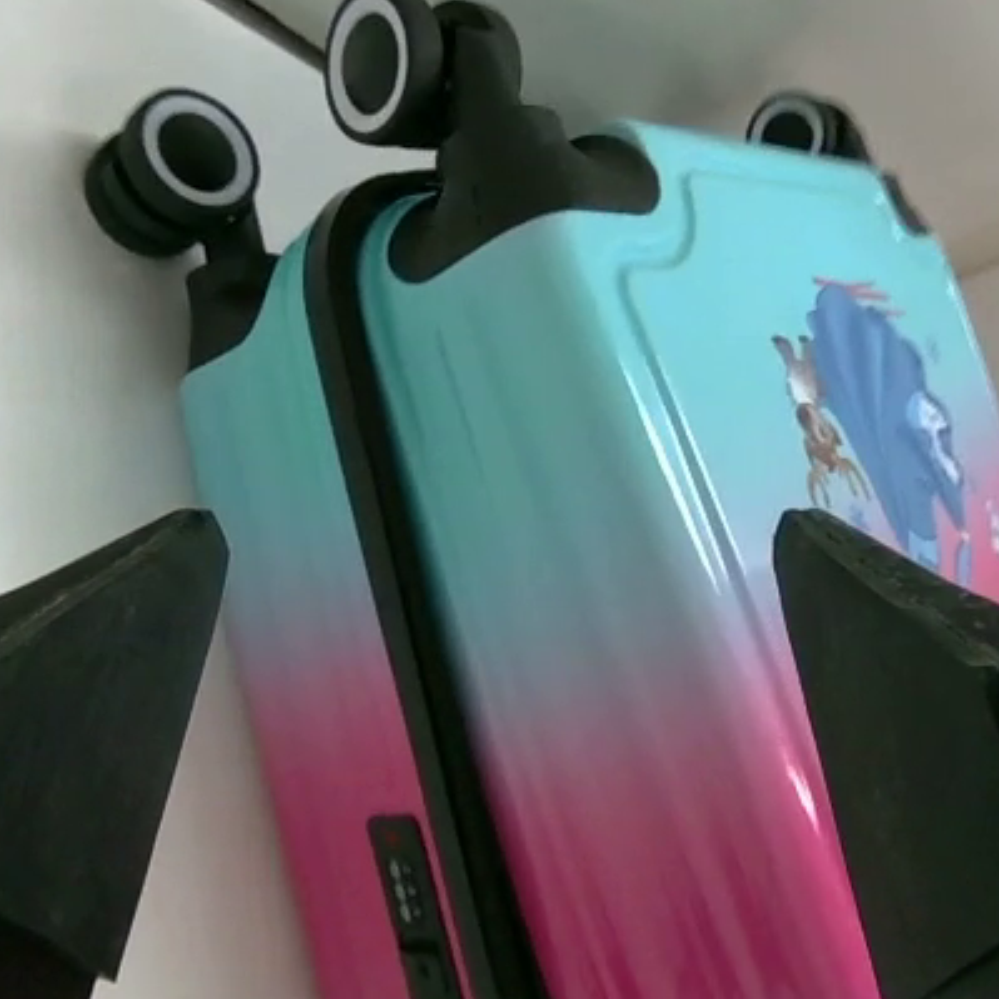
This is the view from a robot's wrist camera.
**Question:** If this photo were flipped upside down, would the luggage at pixel [512, 419] appear above the suitcase wheel at pixel [171, 179]?
**Answer:** yes

**Question:** Which direction, left or right from the camera's perspective, does the suitcase wheel at pixel [171, 179] travel if someone pushes it directly toward the luggage at pixel [512, 419]?
**Answer:** right

**Question:** If a sheet were pulled sideways across the picture so it covered the suitcase wheel at pixel [171, 179] before the luggage at pixel [512, 419], which side would it come from, left or right?
**Answer:** left

